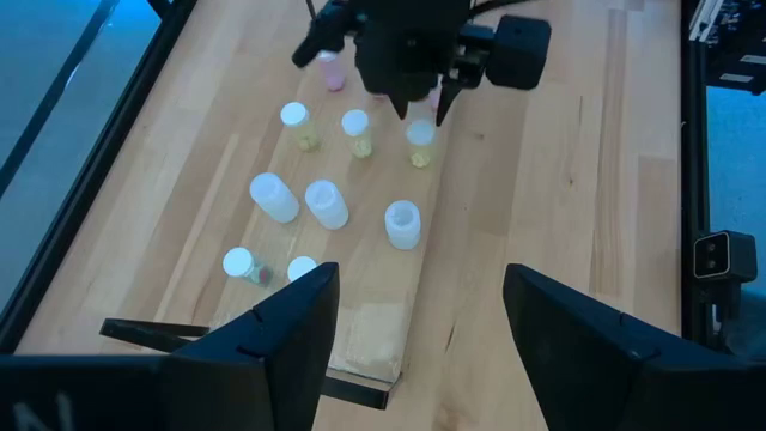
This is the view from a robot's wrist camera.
> How far ahead of the fingertips, along the approach axis, is the small pale whitish plastic bottle @ (293, 114) in inches? Tell me briefly.
About 12.4 inches along the axis.
> Could you estimate how far the white bottle @ (272, 195) is from the fingertips of the gripper in inches? Answer in a sentence.
That's about 11.5 inches.
> How far up or down in the gripper frame must the TCP shift to be aligned with the small pale whitish plastic bottle @ (293, 114) in inches? Answer in a sentence.
You need 0.8 inches up.
> Operator question: is the small pale whitish plastic bottle @ (293, 114) on the right of the gripper? Return a boolean.
False
